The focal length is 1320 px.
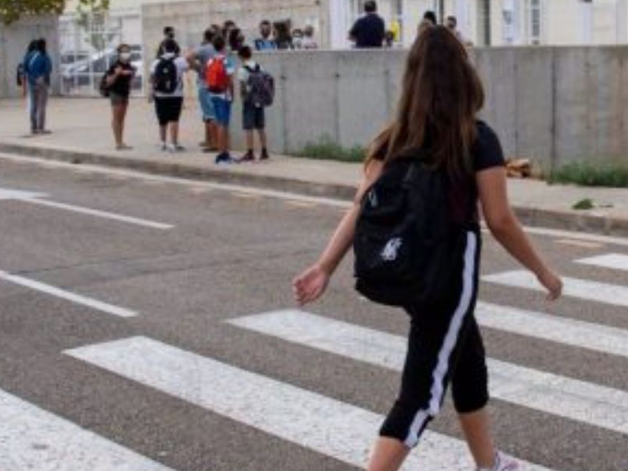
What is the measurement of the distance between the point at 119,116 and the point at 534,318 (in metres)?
13.3

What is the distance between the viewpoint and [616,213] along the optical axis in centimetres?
1251

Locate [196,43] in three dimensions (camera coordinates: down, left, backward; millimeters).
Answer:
(-4317, 2627, -29816)

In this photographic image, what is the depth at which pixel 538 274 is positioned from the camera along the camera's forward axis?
504 cm

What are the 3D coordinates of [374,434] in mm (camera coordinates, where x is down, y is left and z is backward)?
(907, -278, -6010)

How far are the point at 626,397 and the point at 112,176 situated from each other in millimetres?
12403

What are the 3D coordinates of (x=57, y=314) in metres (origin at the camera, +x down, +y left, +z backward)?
(0.52, 1.69, -8.84)

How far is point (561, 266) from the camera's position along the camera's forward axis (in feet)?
33.6

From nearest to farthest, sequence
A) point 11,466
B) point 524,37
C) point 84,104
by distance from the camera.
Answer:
1. point 11,466
2. point 524,37
3. point 84,104

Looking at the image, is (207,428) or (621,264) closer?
(207,428)

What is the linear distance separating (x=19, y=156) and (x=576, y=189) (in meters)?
10.4

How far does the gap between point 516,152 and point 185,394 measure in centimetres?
1200

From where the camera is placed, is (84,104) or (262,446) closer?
(262,446)

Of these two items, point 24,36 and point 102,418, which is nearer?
point 102,418

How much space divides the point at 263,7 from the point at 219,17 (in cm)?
229

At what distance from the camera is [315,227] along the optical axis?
41.9 feet

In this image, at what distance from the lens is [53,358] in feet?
25.1

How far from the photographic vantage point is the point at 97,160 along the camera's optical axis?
19.9 m

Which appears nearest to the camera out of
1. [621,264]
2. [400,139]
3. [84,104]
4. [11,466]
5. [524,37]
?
[400,139]

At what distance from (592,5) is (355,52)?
4.22 meters

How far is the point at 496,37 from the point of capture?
3864 cm

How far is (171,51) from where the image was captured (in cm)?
1924

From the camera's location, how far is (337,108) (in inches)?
750
